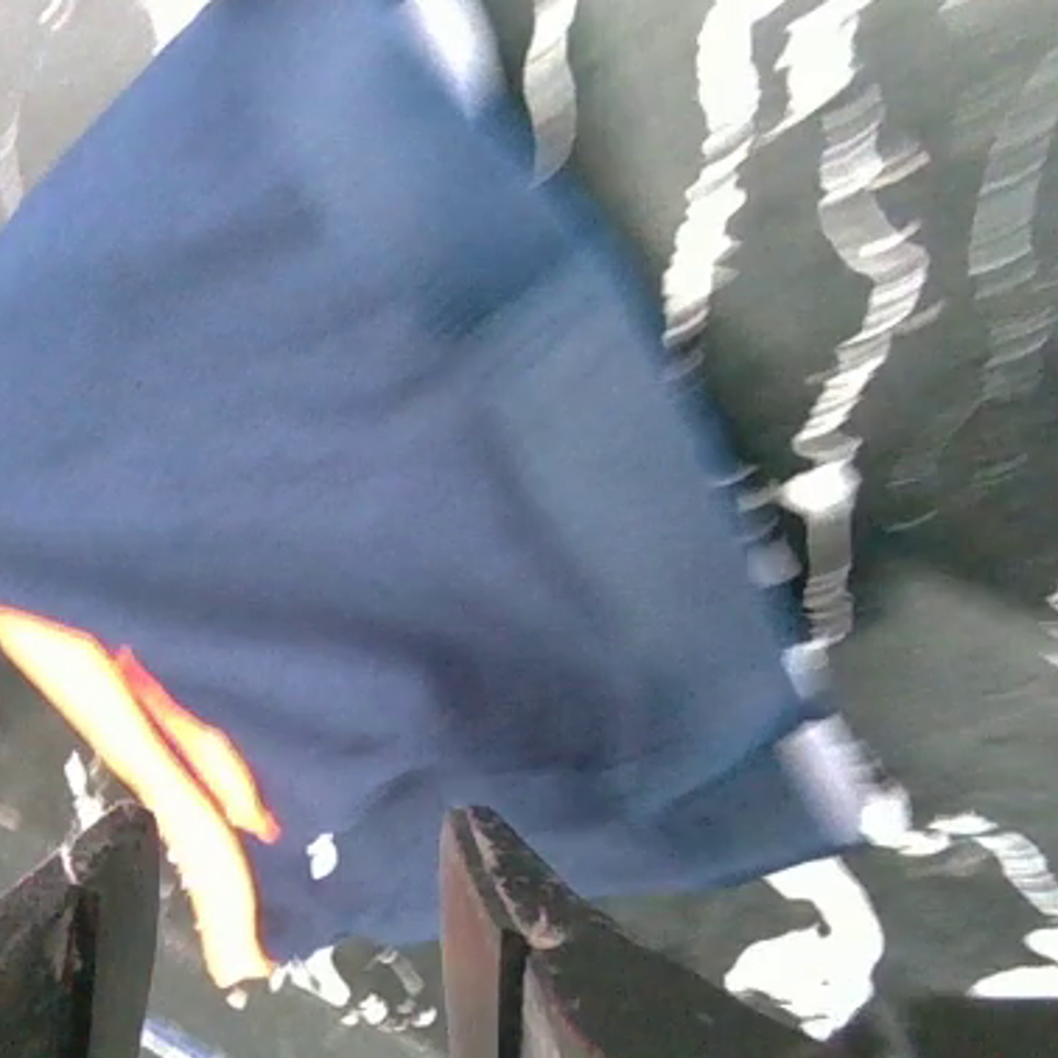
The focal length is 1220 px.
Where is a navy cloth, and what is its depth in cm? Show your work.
Location: (278, 426)
Edge pixels: (46, 183), (690, 887)
Size in pixels = sqrt((690 - 46)^2 + (887 - 183)^2) = 954 px
Actual size: about 17.1 cm
Depth = focal length * actual size / size in pixels = 1220 * 17.1 / 954 = 21.9 cm
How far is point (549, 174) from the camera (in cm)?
18.1
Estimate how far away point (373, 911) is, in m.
0.28
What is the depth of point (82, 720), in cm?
33.6
